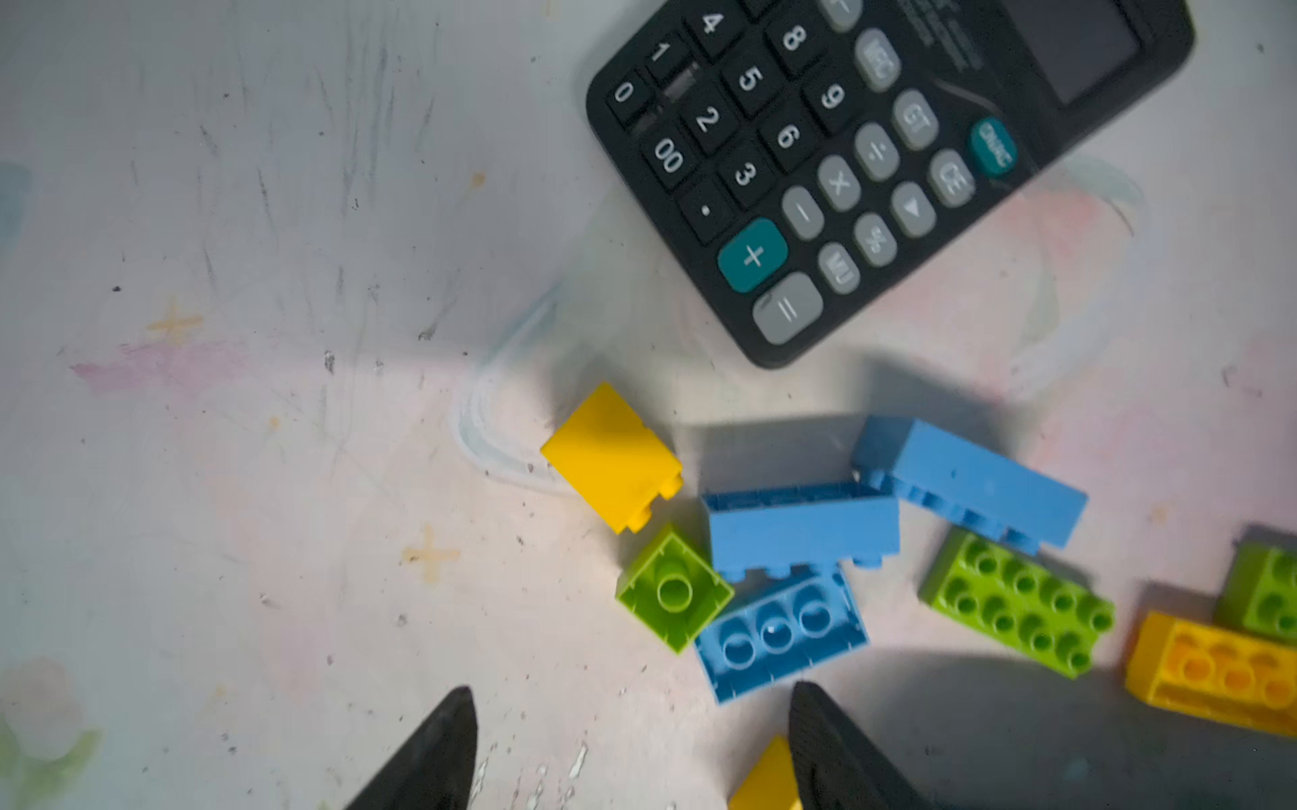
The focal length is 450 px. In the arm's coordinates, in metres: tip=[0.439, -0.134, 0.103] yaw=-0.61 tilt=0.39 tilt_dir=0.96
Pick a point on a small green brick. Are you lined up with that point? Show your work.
Small green brick: pixel (674, 589)
Spot straight below the gripper: (628, 568)
Gap right in the image ≈ 0.017 m
Gap up in the image ≈ -0.007 m
Image right, in the arm's axes = (cos(yaw), sin(yaw)) = (cos(-0.61), sin(-0.61)) = (0.820, -0.573)
Image up, in the arm's axes = (-sin(yaw), cos(yaw)) = (0.573, 0.820)
Move = gap right × image right + gap up × image up = 0.017 × (0.820, -0.573) + (-0.007) × (0.573, 0.820) = (0.010, -0.015) m
Target = tip + move = (0.439, -0.134) + (0.010, -0.015) = (0.449, -0.149) m
Length of the move = √(0.010² + (-0.015)²) = 0.018 m
Lined up (within 0.02 m)? 0.018 < 0.02, so yes
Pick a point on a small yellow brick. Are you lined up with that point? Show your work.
Small yellow brick: pixel (610, 456)
Spot straight below the gripper: (628, 568)
Gap right in the image ≈ -0.006 m
Gap up in the image ≈ 0.041 m
Image right, in the arm's axes = (cos(yaw), sin(yaw)) = (cos(-0.61), sin(-0.61)) = (0.820, -0.573)
Image up, in the arm's axes = (-sin(yaw), cos(yaw)) = (0.573, 0.820)
Move = gap right × image right + gap up × image up = -0.006 × (0.820, -0.573) + 0.041 × (0.573, 0.820) = (0.019, 0.037) m
Target = tip + move = (0.439, -0.134) + (0.019, 0.037) = (0.458, -0.097) m
Length of the move = √(0.019² + 0.037²) = 0.042 m
Lined up (within 0.02 m)? 0.042 ≥ 0.02, so no
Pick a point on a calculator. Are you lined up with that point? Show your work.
Calculator: pixel (877, 140)
Spot straight below the gripper: (628, 568)
Gap right in the image ≈ 0.080 m
Gap up in the image ≈ 0.135 m
Image right, in the arm's axes = (cos(yaw), sin(yaw)) = (cos(-0.61), sin(-0.61)) = (0.820, -0.573)
Image up, in the arm's axes = (-sin(yaw), cos(yaw)) = (0.573, 0.820)
Move = gap right × image right + gap up × image up = 0.080 × (0.820, -0.573) + 0.135 × (0.573, 0.820) = (0.143, 0.065) m
Target = tip + move = (0.439, -0.134) + (0.143, 0.065) = (0.582, -0.069) m
Length of the move = √(0.143² + 0.065²) = 0.157 m
Lined up (within 0.02 m)? 0.157 ≥ 0.02, so no
